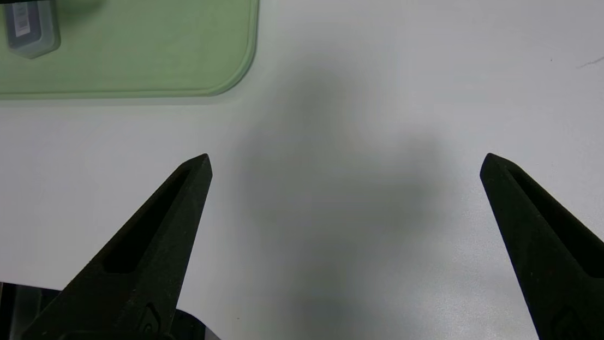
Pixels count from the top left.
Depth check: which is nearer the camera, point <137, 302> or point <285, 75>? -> Point <137, 302>
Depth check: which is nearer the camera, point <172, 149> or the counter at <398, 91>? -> The counter at <398, 91>
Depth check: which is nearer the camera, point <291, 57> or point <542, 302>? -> Point <542, 302>
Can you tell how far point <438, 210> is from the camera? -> 20.1 centimetres
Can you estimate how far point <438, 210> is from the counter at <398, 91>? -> 7.4 centimetres
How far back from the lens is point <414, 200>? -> 20.5 centimetres
